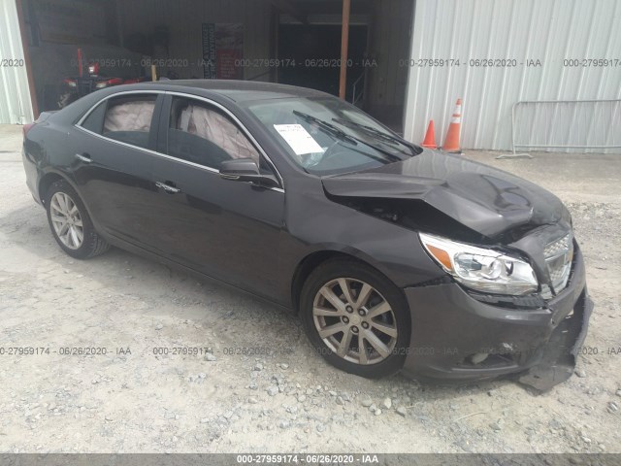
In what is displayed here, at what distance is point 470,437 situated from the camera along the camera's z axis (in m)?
2.27

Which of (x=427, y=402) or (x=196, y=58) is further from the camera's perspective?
(x=196, y=58)

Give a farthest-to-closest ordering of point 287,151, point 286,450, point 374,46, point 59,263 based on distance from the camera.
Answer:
point 374,46 > point 59,263 > point 287,151 > point 286,450

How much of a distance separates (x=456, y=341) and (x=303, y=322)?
96 cm

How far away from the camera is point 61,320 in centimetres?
321

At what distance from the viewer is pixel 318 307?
2.70 metres

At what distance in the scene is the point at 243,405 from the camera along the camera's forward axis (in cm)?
247

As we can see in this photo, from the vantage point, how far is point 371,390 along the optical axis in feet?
8.45

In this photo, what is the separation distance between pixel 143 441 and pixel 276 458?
67cm

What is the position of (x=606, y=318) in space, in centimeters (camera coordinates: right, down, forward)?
(214, 62, 325)

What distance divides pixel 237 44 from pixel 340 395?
15.7 meters

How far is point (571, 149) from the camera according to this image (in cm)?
836

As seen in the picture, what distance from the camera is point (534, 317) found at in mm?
2219

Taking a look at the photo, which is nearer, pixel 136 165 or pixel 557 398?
pixel 557 398

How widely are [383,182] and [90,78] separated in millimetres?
11394

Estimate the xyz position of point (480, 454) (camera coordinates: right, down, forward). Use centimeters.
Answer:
(82, 107, 217)

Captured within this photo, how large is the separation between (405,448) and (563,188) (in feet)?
17.8

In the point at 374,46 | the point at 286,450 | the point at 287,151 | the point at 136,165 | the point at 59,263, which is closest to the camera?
the point at 286,450

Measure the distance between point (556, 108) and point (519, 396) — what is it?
728 cm

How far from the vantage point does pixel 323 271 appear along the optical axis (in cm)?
260

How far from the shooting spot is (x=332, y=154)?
3.03 meters

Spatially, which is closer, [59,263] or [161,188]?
[161,188]

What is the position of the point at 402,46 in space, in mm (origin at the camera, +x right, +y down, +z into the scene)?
(2777, -5656, 13648)
